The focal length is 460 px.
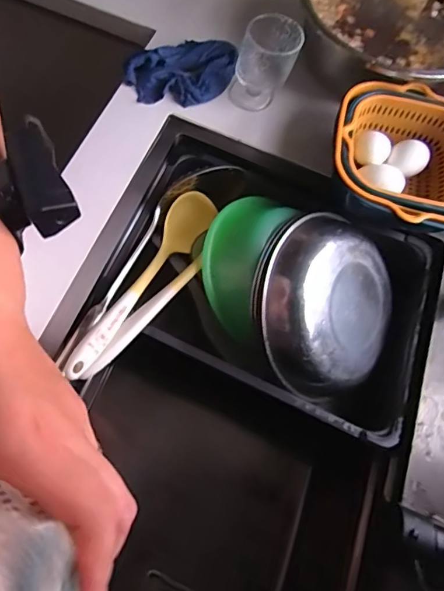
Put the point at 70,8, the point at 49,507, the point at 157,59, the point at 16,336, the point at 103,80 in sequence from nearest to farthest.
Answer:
the point at 49,507
the point at 16,336
the point at 157,59
the point at 70,8
the point at 103,80

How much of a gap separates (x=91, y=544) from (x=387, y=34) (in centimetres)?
66.2

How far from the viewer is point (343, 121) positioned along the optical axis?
1.761ft

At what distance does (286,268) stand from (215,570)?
42.1 cm

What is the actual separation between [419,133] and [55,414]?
1.827 feet

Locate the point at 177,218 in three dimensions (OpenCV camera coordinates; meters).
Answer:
(-0.062, -0.107, 0.624)

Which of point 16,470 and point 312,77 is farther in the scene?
point 312,77

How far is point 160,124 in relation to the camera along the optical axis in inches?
23.50

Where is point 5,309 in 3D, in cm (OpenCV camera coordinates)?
(-11.9, 0.8, 24.6)

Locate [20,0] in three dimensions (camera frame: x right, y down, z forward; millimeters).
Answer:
(-336, -495, 664)

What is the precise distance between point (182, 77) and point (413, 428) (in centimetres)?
48.8

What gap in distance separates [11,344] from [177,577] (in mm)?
538

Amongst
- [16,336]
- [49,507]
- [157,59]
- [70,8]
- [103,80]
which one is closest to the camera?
[49,507]

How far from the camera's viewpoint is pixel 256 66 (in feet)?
1.831

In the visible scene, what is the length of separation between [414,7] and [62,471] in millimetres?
710

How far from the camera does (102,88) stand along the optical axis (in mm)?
727

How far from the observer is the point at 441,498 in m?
0.524

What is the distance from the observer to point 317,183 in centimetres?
60.8

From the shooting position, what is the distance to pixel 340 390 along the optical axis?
561 mm

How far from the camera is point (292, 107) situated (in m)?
0.619

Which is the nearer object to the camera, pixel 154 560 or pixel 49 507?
pixel 49 507

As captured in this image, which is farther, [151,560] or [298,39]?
[151,560]

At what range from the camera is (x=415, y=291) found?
0.603 m
